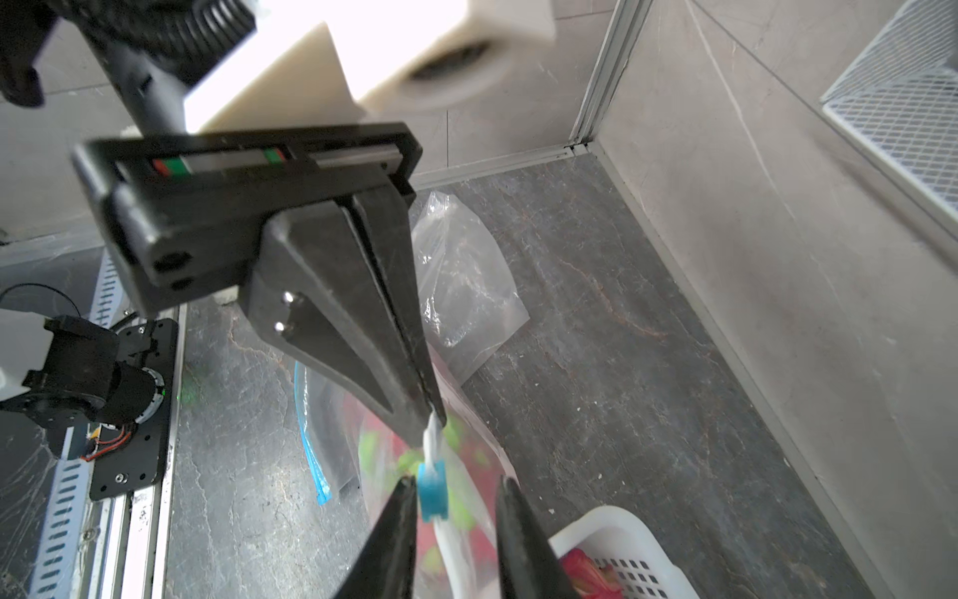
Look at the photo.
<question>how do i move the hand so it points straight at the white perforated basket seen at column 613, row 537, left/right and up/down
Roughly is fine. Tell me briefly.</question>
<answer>13 cm right and 22 cm down should do it.</answer>
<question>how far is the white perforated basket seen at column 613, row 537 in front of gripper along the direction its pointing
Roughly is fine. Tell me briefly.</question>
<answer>About 11 cm along the axis.</answer>
